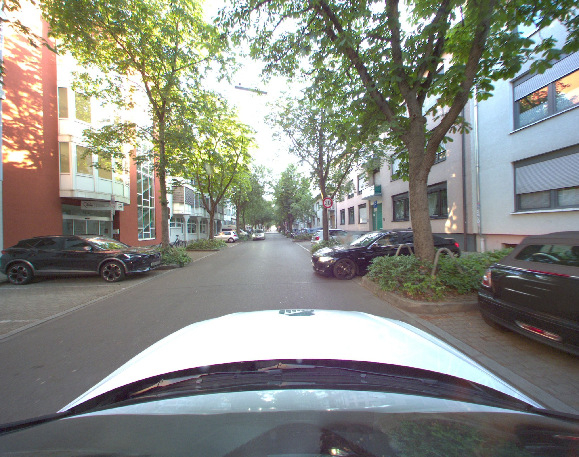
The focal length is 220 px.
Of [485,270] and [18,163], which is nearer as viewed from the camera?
[485,270]

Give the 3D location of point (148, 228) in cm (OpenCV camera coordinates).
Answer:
(-1455, 17, 2174)

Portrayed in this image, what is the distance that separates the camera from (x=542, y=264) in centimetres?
253

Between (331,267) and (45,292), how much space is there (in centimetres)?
805

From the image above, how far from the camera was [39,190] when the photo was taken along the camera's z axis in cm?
1031

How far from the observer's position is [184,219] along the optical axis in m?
26.4

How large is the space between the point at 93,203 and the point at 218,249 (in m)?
7.82

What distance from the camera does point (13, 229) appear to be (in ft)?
30.3

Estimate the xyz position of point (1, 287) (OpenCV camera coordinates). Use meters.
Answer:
(-8.80, 1.79, 6.53)

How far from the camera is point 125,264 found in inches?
279

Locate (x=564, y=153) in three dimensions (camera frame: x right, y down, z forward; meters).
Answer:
(8.39, -2.26, 6.70)

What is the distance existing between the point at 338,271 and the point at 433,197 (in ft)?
33.0

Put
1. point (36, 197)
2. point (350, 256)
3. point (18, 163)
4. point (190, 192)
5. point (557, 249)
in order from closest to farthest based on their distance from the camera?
point (557, 249), point (350, 256), point (18, 163), point (36, 197), point (190, 192)

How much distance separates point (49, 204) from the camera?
10.8 metres

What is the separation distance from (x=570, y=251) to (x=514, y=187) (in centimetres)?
800

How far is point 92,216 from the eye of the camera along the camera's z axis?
15.5 metres

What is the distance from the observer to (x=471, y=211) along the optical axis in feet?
32.2

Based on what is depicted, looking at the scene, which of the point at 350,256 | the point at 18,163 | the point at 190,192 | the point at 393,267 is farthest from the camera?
the point at 190,192

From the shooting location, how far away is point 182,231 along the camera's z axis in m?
26.4

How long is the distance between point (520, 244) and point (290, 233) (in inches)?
1404

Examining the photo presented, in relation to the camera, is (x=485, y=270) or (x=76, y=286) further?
(x=76, y=286)

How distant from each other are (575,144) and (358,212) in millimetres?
16715
